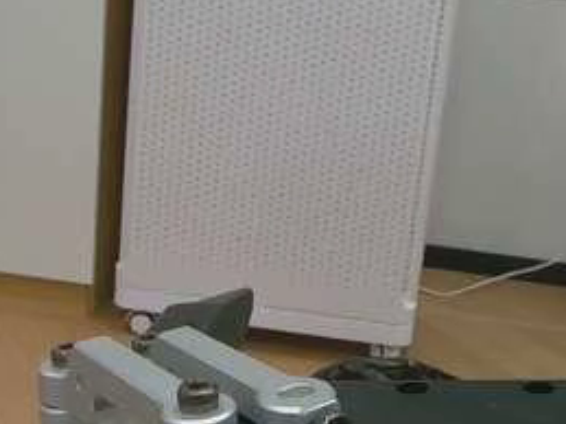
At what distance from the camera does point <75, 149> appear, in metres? About 1.650m
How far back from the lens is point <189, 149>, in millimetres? About 1580mm
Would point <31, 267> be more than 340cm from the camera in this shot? No
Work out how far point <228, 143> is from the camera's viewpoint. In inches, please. About 61.4in
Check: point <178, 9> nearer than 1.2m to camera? No
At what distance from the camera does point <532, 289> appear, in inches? About 80.2in
